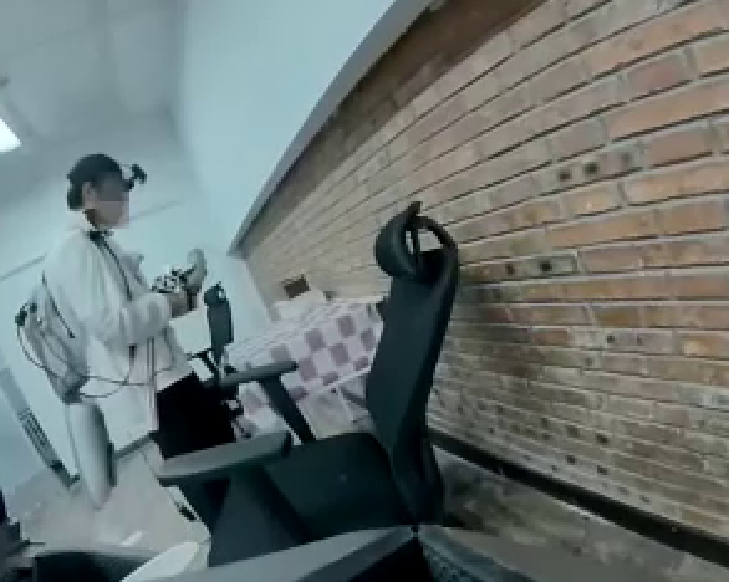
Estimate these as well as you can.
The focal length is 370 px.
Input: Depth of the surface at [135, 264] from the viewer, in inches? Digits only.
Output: 53.4
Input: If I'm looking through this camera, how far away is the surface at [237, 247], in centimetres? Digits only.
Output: 372.2
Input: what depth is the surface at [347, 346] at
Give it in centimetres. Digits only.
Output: 144.7
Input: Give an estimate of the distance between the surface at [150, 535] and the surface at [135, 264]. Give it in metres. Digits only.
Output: 1.565
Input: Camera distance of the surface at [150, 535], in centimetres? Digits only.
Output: 175.8
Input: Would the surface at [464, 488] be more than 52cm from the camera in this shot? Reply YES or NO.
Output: YES.
